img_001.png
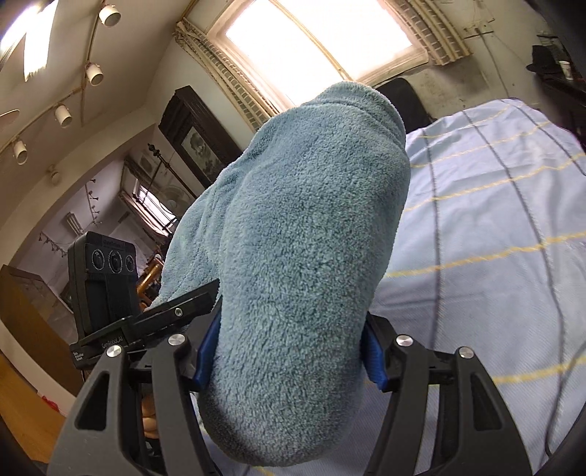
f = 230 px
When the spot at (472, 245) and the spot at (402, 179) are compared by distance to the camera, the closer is the spot at (402, 179).
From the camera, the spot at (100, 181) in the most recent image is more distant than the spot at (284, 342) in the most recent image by 91.2 inches.
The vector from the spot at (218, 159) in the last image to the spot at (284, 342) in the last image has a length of 77.8 inches.
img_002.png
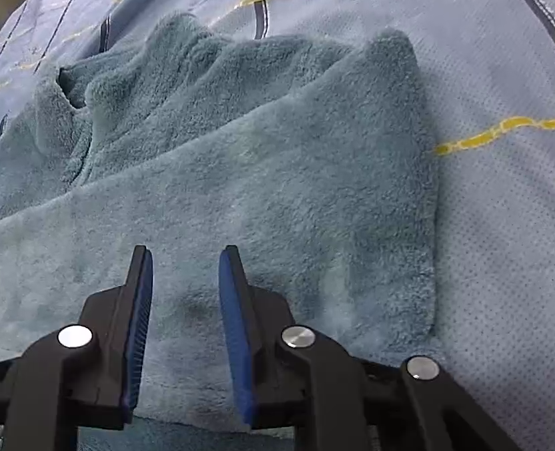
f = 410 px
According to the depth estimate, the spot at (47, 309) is 7.0 inches from the camera.
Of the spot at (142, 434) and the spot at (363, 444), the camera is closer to the spot at (363, 444).
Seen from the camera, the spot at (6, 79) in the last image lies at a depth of 16.7 inches.
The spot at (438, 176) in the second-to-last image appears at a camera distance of 14.9 inches.
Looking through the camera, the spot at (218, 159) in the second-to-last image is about 70.8 inches away.
